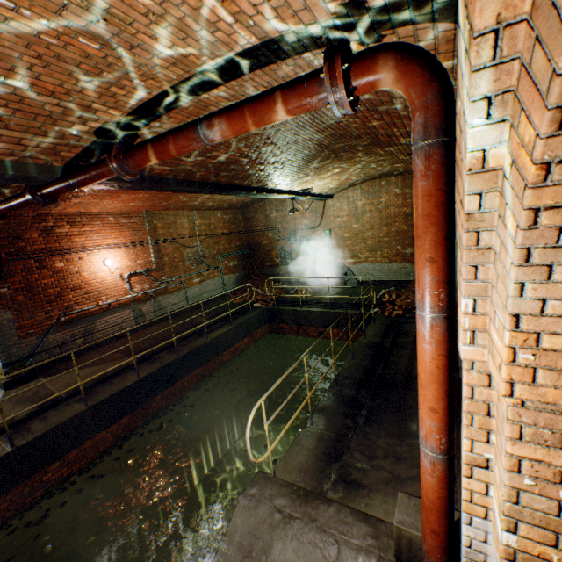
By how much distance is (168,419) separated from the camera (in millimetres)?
7992

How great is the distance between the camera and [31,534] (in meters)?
5.35

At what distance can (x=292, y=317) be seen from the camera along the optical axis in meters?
11.7

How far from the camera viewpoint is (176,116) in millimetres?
3211

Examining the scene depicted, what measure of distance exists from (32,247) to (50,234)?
1.80 ft

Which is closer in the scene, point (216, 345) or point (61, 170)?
point (61, 170)

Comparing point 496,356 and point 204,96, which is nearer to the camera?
point 496,356

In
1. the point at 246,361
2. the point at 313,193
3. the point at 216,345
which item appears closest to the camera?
the point at 216,345

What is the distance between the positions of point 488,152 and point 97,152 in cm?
406

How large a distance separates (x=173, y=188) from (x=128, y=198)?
159 inches

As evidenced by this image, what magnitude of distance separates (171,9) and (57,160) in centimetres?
262

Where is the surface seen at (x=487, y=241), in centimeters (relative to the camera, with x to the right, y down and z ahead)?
(98, -19, 133)

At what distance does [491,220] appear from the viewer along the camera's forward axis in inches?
50.0

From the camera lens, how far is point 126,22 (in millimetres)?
1811

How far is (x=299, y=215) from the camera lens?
13.0 metres

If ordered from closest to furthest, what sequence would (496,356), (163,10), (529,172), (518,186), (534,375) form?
(529,172), (518,186), (534,375), (496,356), (163,10)

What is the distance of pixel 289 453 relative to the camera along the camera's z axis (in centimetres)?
427

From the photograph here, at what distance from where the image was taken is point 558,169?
32.3 inches

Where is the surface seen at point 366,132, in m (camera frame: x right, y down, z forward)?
(1.40, -2.44, 4.60)

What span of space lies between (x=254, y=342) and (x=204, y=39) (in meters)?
10.5

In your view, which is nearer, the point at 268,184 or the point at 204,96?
the point at 204,96

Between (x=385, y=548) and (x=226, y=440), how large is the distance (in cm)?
860

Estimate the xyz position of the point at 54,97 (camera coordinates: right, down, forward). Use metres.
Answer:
(-1.98, -1.60, 2.46)
